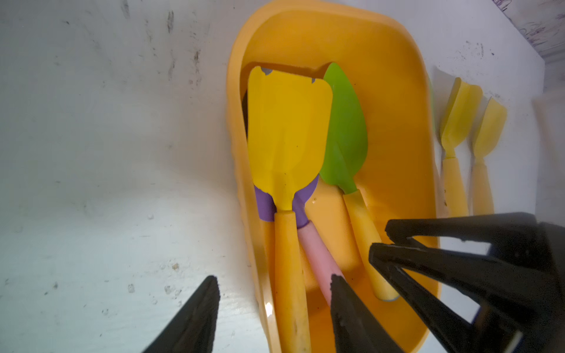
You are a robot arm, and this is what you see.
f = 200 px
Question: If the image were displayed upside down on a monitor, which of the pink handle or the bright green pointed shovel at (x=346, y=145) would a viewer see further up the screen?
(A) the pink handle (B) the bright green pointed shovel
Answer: (A) the pink handle

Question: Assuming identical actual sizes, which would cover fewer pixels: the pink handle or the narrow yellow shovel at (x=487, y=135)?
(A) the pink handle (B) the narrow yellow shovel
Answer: (B) the narrow yellow shovel

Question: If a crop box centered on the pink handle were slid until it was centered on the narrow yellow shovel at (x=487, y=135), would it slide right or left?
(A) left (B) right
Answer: (B) right

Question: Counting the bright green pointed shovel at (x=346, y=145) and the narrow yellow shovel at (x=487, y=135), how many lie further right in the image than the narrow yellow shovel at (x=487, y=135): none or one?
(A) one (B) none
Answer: (B) none

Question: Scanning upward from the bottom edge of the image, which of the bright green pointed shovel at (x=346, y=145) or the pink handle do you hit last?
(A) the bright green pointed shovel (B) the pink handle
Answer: (A) the bright green pointed shovel

